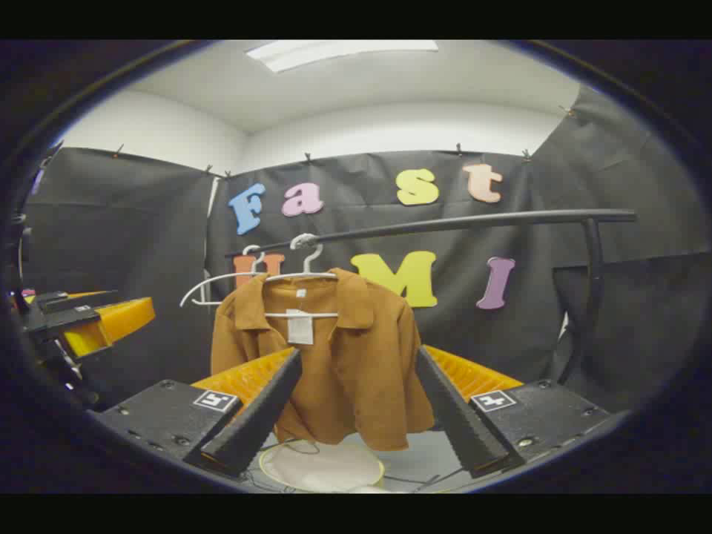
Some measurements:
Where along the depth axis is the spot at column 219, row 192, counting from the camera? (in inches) It's about 46.4 inches away.
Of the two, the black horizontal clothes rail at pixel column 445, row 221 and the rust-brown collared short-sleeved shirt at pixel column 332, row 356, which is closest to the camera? The closer one is the black horizontal clothes rail.
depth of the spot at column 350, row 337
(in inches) 16.8 inches from the camera.
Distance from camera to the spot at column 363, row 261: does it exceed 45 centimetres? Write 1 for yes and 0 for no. 1
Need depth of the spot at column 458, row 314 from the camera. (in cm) Close to 86.8 centimetres.
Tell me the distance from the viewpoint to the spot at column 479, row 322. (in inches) That's 33.1 inches.
